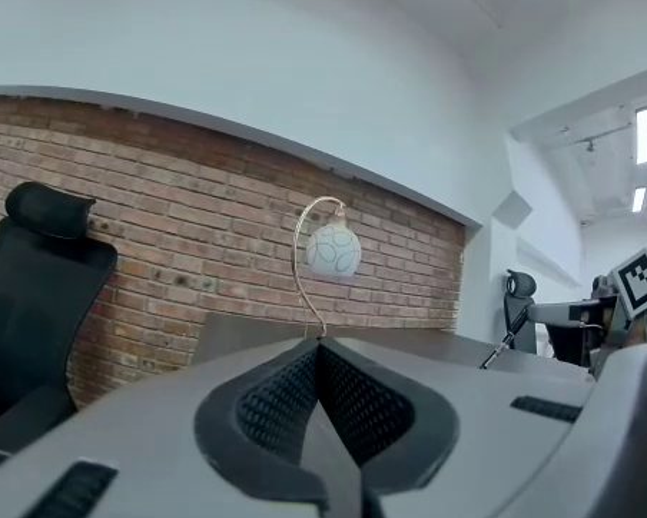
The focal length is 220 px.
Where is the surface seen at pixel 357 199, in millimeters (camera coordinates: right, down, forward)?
(160, -277, 978)

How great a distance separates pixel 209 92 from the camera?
1.898 ft

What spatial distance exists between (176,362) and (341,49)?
62.74 inches

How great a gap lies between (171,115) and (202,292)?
26.61 inches

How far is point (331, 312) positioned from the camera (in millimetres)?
929

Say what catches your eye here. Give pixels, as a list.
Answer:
- pen (495, 345)

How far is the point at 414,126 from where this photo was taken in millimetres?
965

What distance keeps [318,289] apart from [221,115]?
77.1 cm

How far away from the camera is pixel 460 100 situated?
1190mm

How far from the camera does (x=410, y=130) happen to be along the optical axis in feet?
3.12

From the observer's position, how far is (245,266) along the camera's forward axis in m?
0.78

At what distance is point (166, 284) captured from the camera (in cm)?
66.6

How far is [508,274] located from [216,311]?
65.56 inches

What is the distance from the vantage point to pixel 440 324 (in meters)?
1.22

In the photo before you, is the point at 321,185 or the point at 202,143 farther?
the point at 321,185

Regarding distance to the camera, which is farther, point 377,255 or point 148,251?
point 377,255

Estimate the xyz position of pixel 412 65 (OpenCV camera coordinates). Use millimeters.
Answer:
(598, -1220, 1000)

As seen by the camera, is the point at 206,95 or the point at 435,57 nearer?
the point at 206,95
